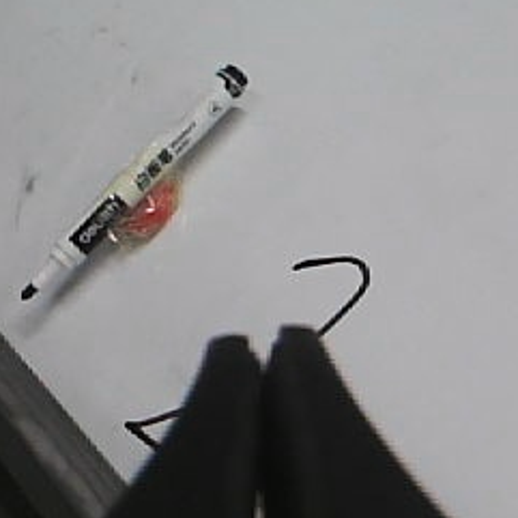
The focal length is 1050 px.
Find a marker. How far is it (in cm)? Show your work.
Position in the image: (168, 147)
Edges: (24, 299), (242, 71)
Size in pixels = √((242 - 24)² + (299 - 71)²) = 315 px
True size ≈ 13.5 cm
Distance = focal length × true size / size in pixels = 1050 × 13.5 / 315 = 45.0 cm
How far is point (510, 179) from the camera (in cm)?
40.0
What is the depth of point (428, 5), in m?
0.474
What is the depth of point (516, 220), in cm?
38.8
